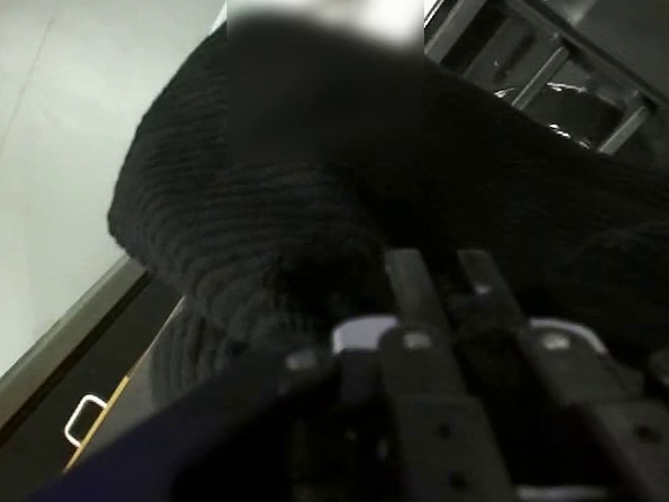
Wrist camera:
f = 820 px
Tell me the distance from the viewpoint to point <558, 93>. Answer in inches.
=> 20.7 inches, roughly.
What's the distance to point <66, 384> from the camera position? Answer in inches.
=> Somewhere near 54.7 inches.
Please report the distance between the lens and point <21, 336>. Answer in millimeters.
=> Close to 2208 millimeters.
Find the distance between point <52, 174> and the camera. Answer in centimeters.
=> 191.9 centimeters from the camera.
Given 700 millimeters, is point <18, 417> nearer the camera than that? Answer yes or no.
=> no
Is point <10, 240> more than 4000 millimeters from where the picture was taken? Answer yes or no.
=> no
